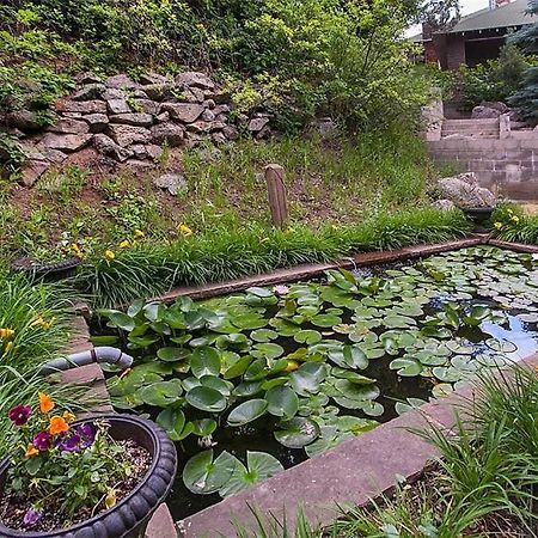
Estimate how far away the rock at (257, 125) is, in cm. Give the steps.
Opposite edges: (248, 123), (267, 123)
True size ≈ 21.9 cm
Size in the image = 267 - 248 = 19 px
Focal length ≈ 450 px
Depth = focal length × true size / size in the image = 450 × 21.9 / 19 = 518.7 cm
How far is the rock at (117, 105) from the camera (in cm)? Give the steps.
Opposite edges: (107, 107), (128, 105)
True size ≈ 20.4 cm
Size in the image = √((128 - 107)² + (107 - 105)²) = 21 px
Depth = focal length × true size / size in the image = 450 × 20.4 / 21 = 437.1 cm
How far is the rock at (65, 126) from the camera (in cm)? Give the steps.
Opposite edges: (48, 127), (89, 129)
True size ≈ 36.8 cm
Size in the image = √((89 - 48)² + (129 - 127)²) = 41 px
Depth = focal length × true size / size in the image = 450 × 36.8 / 41 = 403.9 cm
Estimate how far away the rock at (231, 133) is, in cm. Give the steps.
Opposite edges: (222, 132), (238, 132)
True size ≈ 17.5 cm
Size in the image = 238 - 222 = 16 px
Depth = focal length × true size / size in the image = 450 × 17.5 / 16 = 492.2 cm
